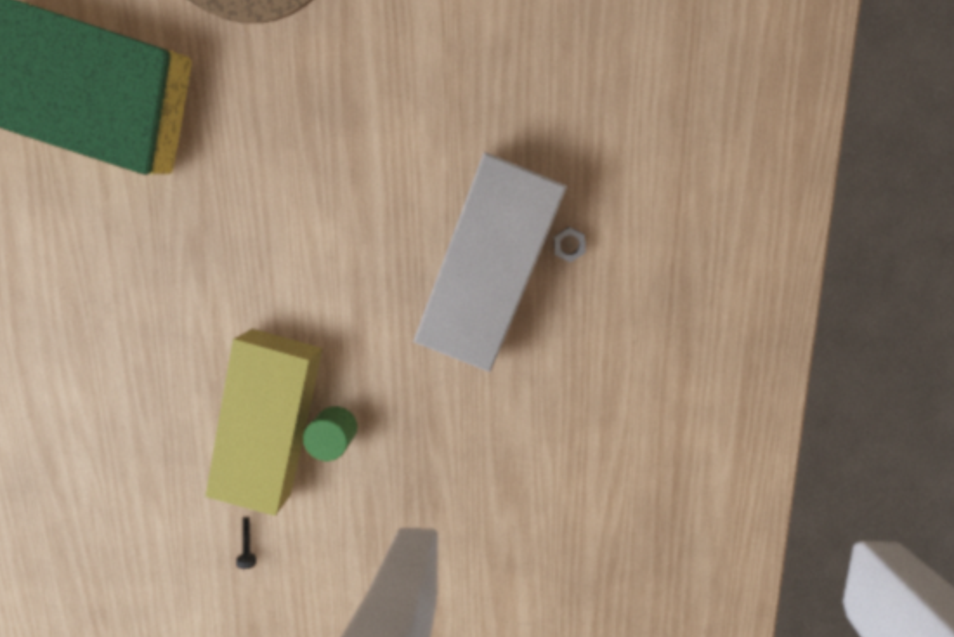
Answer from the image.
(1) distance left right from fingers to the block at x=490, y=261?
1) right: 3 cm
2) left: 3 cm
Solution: 2
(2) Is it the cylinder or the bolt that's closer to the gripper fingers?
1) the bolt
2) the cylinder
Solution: 2
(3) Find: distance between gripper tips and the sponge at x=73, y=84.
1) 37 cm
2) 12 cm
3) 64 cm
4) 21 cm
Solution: 1
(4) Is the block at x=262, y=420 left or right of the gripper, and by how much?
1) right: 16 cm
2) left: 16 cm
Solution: 2
